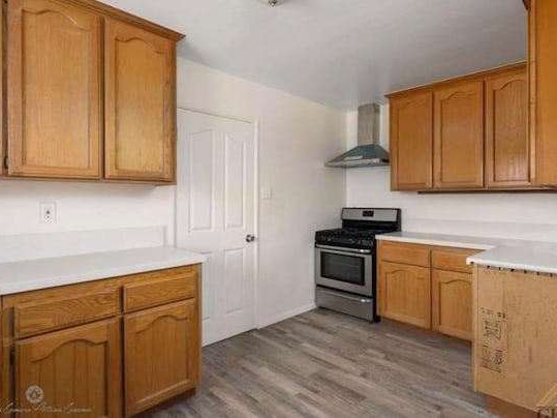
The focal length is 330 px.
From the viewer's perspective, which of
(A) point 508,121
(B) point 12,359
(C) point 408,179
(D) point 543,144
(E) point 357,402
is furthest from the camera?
(C) point 408,179

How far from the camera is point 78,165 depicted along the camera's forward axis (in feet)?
5.75

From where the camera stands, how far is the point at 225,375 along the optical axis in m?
2.32

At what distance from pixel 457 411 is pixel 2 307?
7.83 ft

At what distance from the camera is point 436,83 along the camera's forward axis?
3.03m

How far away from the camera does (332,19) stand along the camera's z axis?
1.95m

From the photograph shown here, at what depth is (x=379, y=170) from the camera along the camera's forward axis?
381cm

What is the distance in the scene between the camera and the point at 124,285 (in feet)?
5.50

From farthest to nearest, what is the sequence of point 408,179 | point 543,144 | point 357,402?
point 408,179 > point 357,402 > point 543,144

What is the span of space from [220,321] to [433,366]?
1705mm

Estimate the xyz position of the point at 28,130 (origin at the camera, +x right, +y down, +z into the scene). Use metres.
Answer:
(-1.23, -0.38, 1.60)

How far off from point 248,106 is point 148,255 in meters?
1.66

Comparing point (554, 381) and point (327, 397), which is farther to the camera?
point (327, 397)

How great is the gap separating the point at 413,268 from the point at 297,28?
2.24 meters

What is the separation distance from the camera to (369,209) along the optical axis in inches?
149

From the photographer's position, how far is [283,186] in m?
3.34

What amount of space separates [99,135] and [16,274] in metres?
0.81

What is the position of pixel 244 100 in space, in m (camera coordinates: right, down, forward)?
(-0.31, -0.98, 2.96)

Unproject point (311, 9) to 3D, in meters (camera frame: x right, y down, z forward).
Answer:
(0.19, -1.12, 1.85)

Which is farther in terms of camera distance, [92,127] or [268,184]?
[268,184]

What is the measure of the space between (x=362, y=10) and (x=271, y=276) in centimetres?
232

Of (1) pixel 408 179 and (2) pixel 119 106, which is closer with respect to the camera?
(2) pixel 119 106

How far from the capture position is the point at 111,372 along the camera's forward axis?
1.64 meters
